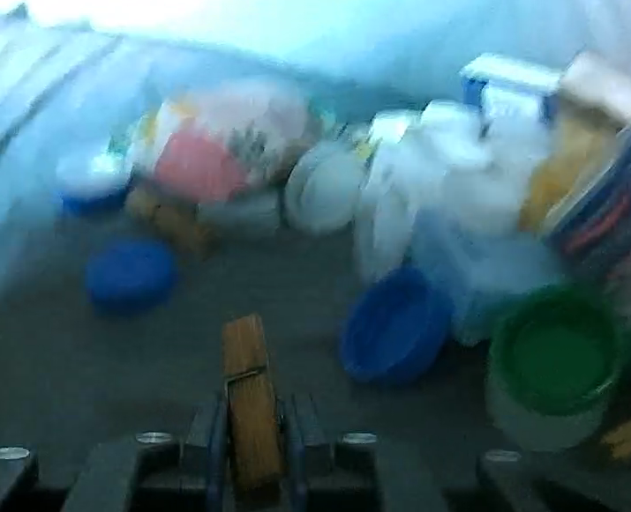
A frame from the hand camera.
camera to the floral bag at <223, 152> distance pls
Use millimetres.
283 millimeters
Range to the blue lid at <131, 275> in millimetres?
262 millimeters
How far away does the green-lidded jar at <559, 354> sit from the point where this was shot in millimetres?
186 millimeters
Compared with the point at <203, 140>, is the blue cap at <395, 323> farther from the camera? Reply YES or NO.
NO
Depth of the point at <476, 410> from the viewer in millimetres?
200 millimeters
